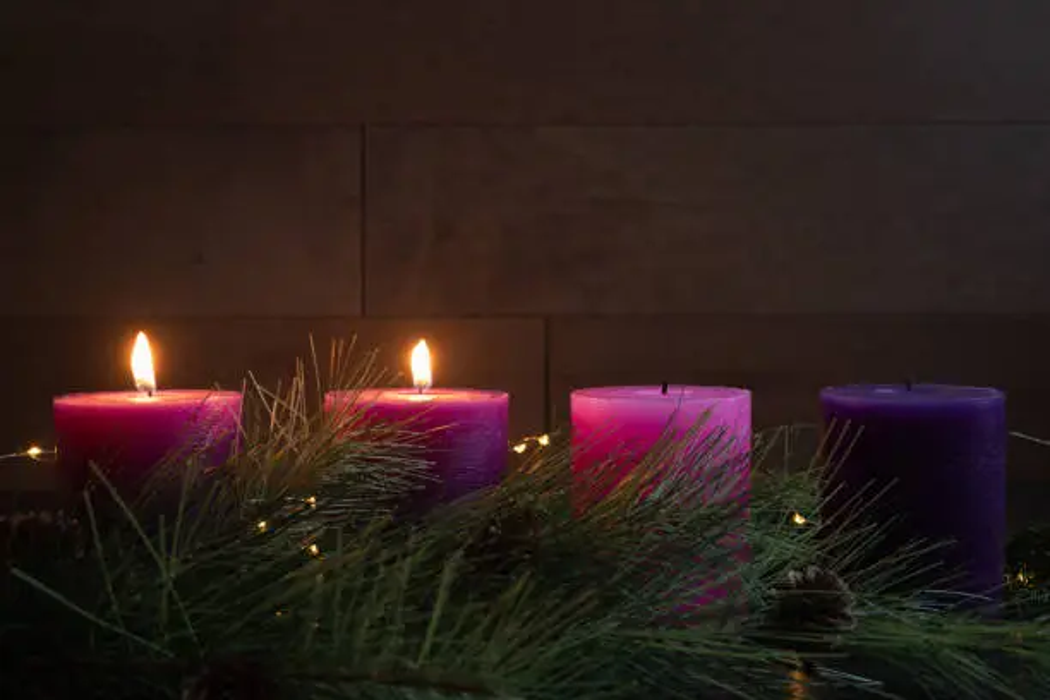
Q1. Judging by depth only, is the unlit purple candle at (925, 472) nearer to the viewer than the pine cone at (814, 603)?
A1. No.

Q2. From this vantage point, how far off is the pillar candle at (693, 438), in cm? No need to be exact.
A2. Estimated at 65cm.

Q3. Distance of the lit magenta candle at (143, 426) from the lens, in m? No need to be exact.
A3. That's 0.66m.

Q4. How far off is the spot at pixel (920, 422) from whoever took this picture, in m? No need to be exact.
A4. It's 0.70m away.

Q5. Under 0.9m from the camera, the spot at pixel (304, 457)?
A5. Yes.

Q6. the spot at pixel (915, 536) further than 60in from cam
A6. No.

